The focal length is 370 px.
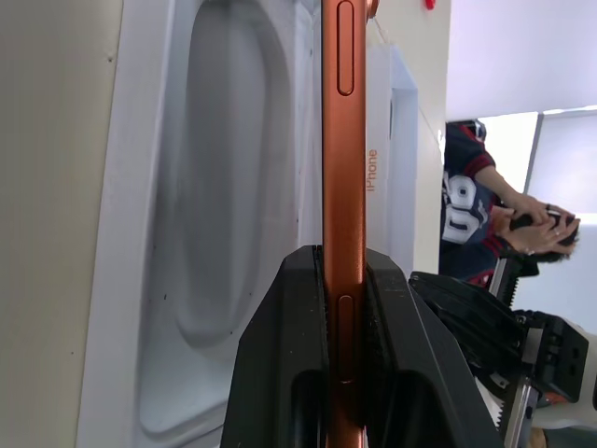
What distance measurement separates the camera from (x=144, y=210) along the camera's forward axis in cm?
10.2

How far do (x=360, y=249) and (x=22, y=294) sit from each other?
0.08 meters

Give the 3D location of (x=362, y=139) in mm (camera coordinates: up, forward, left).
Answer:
(18, 75, -13)

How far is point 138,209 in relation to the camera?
10.2 cm

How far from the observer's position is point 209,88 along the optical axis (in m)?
0.13

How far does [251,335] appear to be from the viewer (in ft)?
0.21

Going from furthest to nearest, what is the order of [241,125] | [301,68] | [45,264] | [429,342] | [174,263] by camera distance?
[301,68] → [241,125] → [174,263] → [45,264] → [429,342]

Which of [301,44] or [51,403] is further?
[301,44]

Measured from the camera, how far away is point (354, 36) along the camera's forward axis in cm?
7.3

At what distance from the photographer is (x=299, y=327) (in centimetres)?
6.1

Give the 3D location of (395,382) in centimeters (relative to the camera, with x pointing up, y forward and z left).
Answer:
(-2.4, 5.7, -1.5)

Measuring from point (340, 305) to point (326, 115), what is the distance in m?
0.04

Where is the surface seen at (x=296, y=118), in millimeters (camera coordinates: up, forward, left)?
(55, 185, 1)

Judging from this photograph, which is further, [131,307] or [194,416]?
[194,416]

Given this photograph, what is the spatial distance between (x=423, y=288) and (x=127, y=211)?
0.450ft

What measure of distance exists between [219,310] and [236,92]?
0.281 feet

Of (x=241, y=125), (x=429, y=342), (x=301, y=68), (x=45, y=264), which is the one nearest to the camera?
(x=429, y=342)

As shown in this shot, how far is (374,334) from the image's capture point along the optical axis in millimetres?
64

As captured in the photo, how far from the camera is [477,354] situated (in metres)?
0.18

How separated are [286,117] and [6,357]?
0.459 ft

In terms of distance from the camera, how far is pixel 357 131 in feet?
0.24

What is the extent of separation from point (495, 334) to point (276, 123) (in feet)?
0.49

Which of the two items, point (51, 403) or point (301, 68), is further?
point (301, 68)
